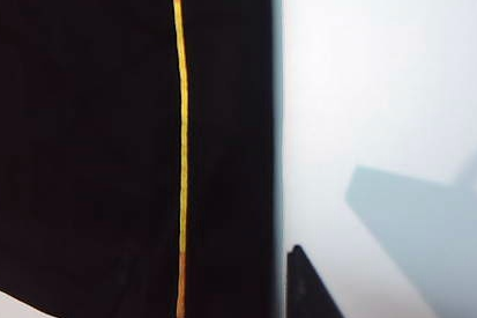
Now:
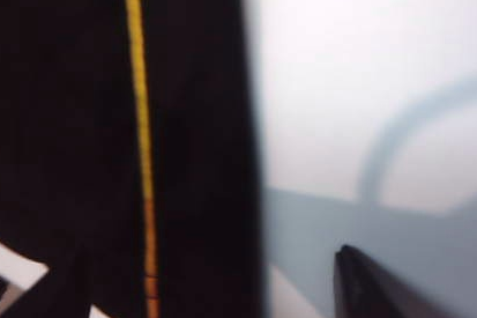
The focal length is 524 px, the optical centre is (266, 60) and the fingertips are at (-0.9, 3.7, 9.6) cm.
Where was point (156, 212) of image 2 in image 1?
[187, 263]
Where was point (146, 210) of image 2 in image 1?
[180, 262]
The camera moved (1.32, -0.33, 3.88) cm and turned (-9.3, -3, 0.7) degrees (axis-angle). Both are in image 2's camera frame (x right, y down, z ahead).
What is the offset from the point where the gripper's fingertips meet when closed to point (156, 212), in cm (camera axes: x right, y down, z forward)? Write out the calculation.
In image 1: (187, 263)
Lens distortion: small
With the camera's turn undone = (187, 263) rotated by (9.3, 3, -0.7) degrees = (220, 170)
Parallax in x = 220 − 156 = 64 px
Pixels from centre = 220 − 266 = -46 px
Depth = (focal length × move right − pixels from centre × move ahead) ÷ parallax = (524 × 1.32 − (-46) × 3.88) ÷ 64 = (691.68 − (-178.48)) ÷ 64 = 870.16 ÷ 64 = 13.6 cm
Right of the camera = (x − centre x) × depth ÷ focal length = (156 − 266) × 13.6 ÷ 524 = -2.9 cm
Down from the camera = (y − centre y) × depth ÷ focal length = (212 − 60) × 13.6 ÷ 524 = 3.9 cm
Offset = (right, down, depth) − fingertips = (-2.9, 3.9, 13.6) − (-0.9, 3.7, 9.6) = (-2.0, 0.2, 4.0) cm
Is that point where the fingertips would close? no
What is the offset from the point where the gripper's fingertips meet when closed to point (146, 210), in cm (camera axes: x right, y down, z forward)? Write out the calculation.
In image 1: (180, 262)
Lens distortion: small
With the camera's turn undone = (180, 262) rotated by (9.3, 3, -0.7) degrees = (213, 169)
Parallax in x = 213 − 146 = 67 px
Pixels from centre = 213 − 266 = -53 px
Depth = (focal length × move right − pixels from centre × move ahead) ÷ parallax = (524 × 1.32 − (-53) × 3.88) ÷ 67 = (691.68 − (-205.64)) ÷ 67 = 897.32 ÷ 67 = 13.4 cm
Right of the camera = (x − centre x) × depth ÷ focal length = (146 − 266) × 13.4 ÷ 524 = -3.1 cm
Down from the camera = (y − centre y) × depth ÷ focal length = (210 − 60) × 13.4 ÷ 524 = 3.8 cm
Offset = (right, down, depth) − fingertips = (-3.1, 3.8, 13.4) − (-0.9, 3.7, 9.6) = (-2.2, 0.1, 3.8) cm
Is that point where the fingertips would close? no
